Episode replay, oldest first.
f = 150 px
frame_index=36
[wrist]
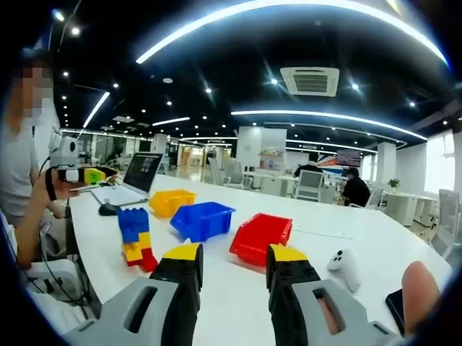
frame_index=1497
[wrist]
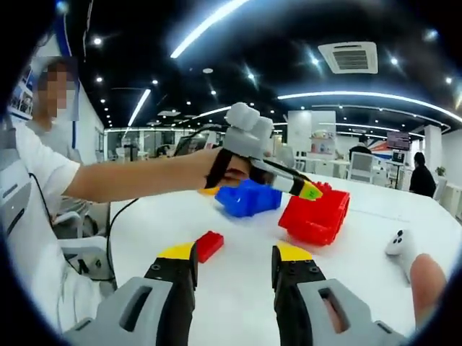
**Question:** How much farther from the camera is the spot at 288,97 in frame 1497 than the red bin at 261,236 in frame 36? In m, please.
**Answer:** 3.31

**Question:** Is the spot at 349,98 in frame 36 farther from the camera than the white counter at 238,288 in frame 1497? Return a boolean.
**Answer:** True

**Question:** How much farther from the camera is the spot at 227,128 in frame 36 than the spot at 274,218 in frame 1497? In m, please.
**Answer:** 4.43

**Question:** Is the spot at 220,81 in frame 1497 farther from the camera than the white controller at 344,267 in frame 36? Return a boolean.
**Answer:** True

